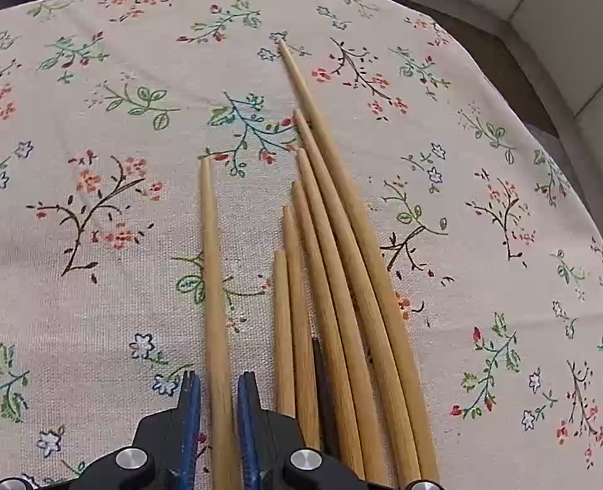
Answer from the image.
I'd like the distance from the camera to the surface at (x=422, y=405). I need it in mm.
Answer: Close to 129 mm.
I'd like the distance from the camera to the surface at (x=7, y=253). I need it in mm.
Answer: Close to 118 mm.
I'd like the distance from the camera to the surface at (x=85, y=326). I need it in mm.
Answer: Close to 116 mm.
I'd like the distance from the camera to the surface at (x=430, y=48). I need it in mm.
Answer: Close to 234 mm.
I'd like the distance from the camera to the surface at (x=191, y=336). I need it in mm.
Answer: Close to 125 mm.
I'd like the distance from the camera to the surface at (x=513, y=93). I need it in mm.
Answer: Close to 804 mm.
